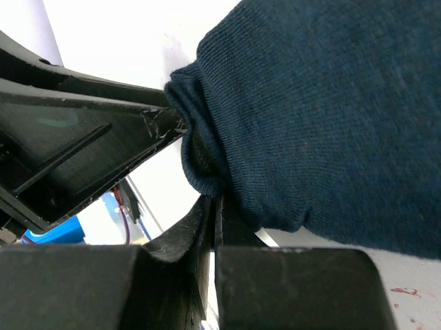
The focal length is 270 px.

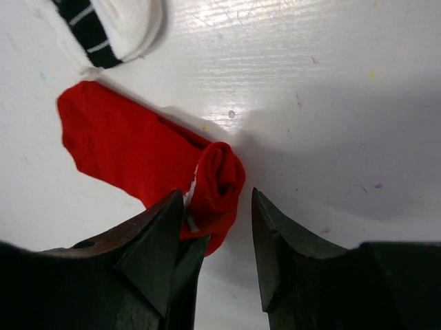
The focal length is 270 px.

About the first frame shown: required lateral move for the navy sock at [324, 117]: Right
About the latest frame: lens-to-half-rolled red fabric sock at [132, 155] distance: 0.189 meters
